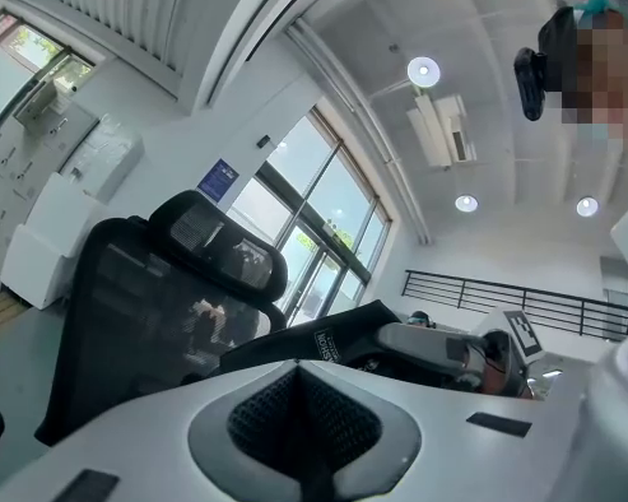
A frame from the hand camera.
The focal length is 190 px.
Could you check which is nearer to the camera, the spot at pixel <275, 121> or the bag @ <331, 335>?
The bag @ <331, 335> is closer to the camera.

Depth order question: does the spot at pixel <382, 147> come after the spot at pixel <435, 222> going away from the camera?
nope

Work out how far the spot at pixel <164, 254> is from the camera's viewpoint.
0.3 m from the camera.

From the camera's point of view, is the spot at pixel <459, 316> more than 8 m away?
nope

